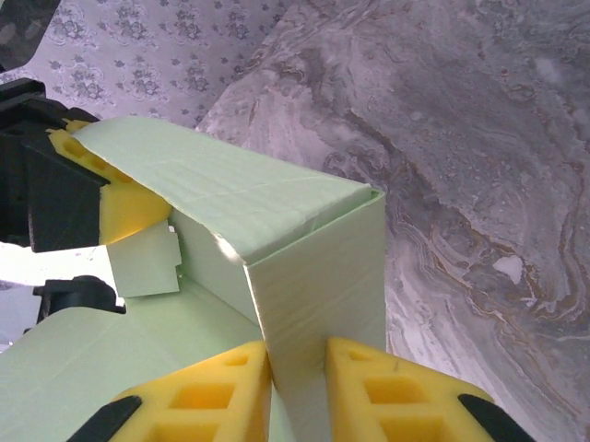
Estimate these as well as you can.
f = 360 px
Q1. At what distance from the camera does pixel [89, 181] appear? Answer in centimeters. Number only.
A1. 16.0

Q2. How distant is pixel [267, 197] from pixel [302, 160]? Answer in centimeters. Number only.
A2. 35.6

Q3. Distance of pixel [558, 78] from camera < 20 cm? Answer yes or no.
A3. no

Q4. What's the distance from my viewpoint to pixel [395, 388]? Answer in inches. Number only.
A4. 2.8

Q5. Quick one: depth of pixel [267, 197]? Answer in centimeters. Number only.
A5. 9.5

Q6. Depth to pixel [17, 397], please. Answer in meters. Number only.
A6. 0.165

